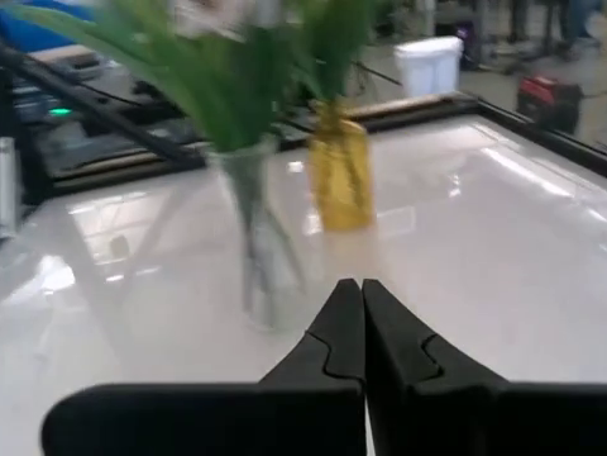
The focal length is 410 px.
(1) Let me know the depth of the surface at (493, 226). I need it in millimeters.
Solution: Roughly 401 millimeters.
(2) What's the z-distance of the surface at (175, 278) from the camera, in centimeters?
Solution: 41 centimeters.
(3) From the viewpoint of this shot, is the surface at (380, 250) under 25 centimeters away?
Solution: No
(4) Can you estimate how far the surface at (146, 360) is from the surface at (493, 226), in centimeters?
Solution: Best guess: 34 centimeters.
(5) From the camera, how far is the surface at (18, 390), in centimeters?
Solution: Close to 31 centimeters.
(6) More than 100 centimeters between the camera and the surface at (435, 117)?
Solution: No
